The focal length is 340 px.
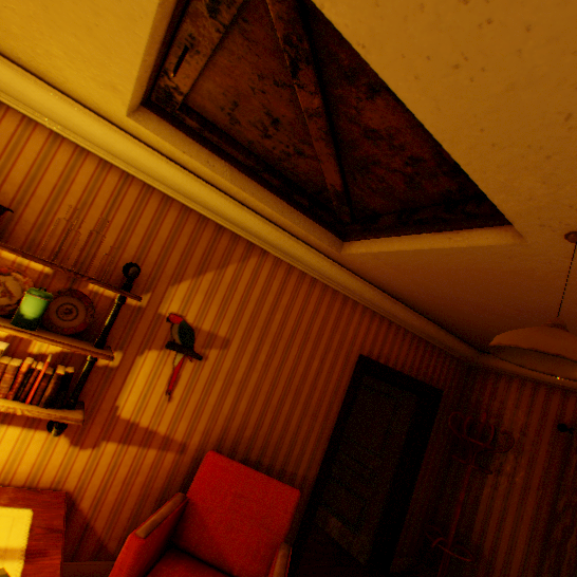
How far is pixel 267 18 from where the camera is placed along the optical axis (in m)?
1.45

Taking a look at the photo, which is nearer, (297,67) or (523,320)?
(297,67)

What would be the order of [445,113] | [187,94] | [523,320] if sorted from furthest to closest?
[523,320]
[187,94]
[445,113]

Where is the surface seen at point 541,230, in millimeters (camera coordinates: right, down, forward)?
(1293, -293, 1711)

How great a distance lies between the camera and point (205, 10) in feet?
4.73

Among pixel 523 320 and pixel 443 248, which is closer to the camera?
pixel 443 248

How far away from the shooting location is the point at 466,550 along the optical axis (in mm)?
3868

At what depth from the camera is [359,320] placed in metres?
3.88

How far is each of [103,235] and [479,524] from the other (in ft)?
17.7

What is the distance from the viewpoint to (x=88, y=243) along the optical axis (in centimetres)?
247

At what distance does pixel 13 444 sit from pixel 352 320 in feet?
10.1

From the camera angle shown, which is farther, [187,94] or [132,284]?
[132,284]

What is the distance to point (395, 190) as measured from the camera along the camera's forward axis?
2.29m

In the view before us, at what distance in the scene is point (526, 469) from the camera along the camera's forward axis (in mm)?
4088

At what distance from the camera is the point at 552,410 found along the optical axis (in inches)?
163

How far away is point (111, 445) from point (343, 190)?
2615 mm

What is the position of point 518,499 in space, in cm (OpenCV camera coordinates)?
(280, 257, 403)

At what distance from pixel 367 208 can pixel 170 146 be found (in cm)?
153

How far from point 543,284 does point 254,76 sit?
2236mm

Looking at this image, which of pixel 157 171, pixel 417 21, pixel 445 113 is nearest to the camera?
pixel 417 21

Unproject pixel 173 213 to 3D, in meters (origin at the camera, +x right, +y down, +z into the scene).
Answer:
(-0.93, -0.60, 2.77)

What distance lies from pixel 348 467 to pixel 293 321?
2.87 m

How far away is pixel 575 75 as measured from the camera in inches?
38.2
